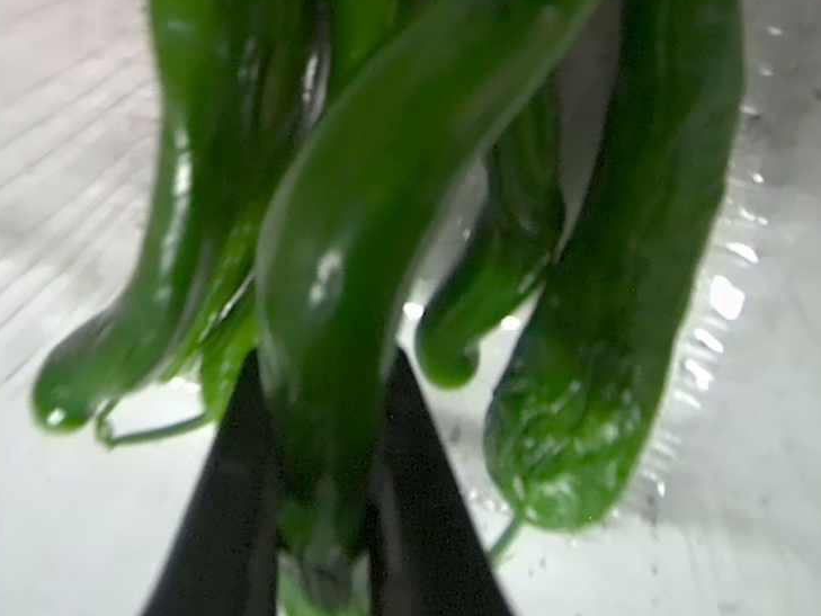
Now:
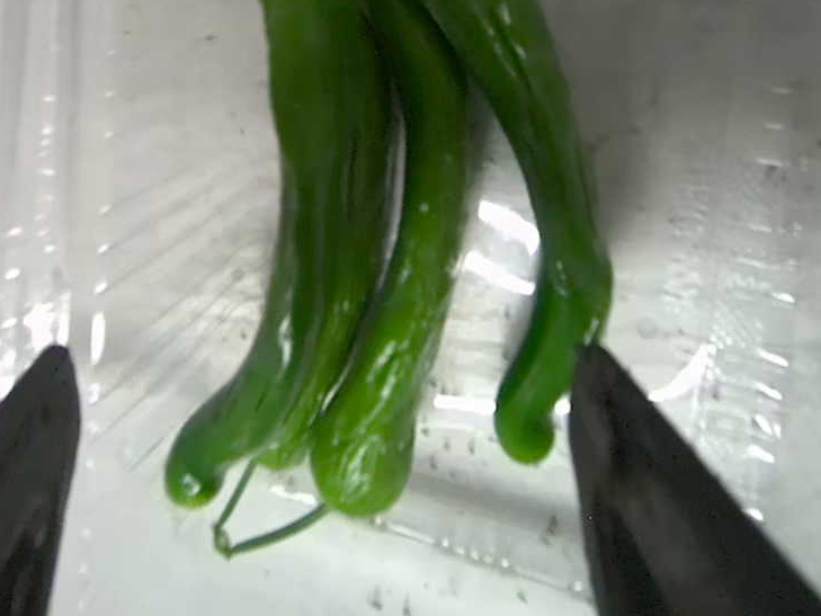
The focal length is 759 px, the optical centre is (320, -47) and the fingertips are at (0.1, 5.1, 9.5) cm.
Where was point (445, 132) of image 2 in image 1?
[378, 46]
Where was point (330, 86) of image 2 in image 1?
[228, 5]
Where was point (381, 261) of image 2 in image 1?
[290, 187]
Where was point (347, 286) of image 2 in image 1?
[249, 208]
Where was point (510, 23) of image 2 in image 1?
out of view
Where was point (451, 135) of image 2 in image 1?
[383, 55]
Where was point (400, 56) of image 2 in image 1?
out of view
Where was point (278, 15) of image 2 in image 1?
out of view
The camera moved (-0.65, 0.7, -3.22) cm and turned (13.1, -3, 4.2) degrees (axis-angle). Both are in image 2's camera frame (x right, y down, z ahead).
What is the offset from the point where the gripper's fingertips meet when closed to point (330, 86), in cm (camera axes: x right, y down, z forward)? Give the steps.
Match in image 1: (228, 5)
Lens distortion: small
Corrected for the turn = (228, 5) rotated by (-13.1, 3, -4.2) degrees = (276, 190)
Shift in y = 190 − 86 = 104 px
Pixels from centre = 190 − (-47) = 237 px
Depth = (focal length × move down − pixels from centre × move ahead) ÷ shift = (759 × 0.7 − 237 × (-3.22)) ÷ 104 = (531.3 − (-763.14)) ÷ 104 = 1294.44 ÷ 104 = 12.4 cm
Right of the camera ≈ 0.2 cm
Down from the camera ≈ 2.0 cm
Offset = (right, down, depth) − fingertips = (0.2, 2.0, 12.4) − (0.1, 5.1, 9.5) = (0.1, -3.1, 2.9) cm
Between the fingers? no
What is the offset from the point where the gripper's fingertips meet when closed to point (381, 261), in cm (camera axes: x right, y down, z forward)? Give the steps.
Match in image 1: (290, 187)
Lens distortion: small
Corrected for the turn = (290, 187) rotated by (-13.1, 3, -4.2) degrees = (355, 395)
Shift in y = 395 − 261 = 134 px
Pixels from centre = 395 − (-47) = 442 px
Depth = (focal length × move down − pixels from centre × move ahead) ÷ shift = (759 × 0.7 − 442 × (-3.22)) ÷ 134 = (531.3 − (-1423.24)) ÷ 134 = 1954.54 ÷ 134 = 14.6 cm
Right of the camera ≈ 1.2 cm
Down from the camera ≈ 5.5 cm
Offset = (right, down, depth) − fingertips = (1.2, 5.5, 14.6) − (0.1, 5.1, 9.5) = (1.1, 0.4, 5.1) cm
Between the fingers? no
